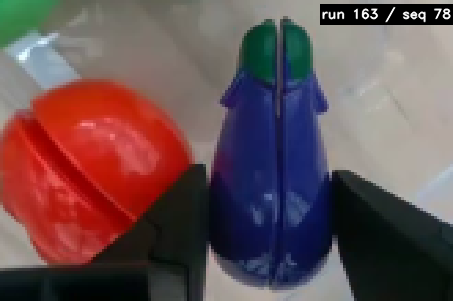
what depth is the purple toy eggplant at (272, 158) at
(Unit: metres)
0.10
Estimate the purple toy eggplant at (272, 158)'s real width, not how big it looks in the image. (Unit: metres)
0.03
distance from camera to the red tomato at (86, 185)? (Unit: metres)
0.10
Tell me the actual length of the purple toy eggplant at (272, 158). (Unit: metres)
0.07
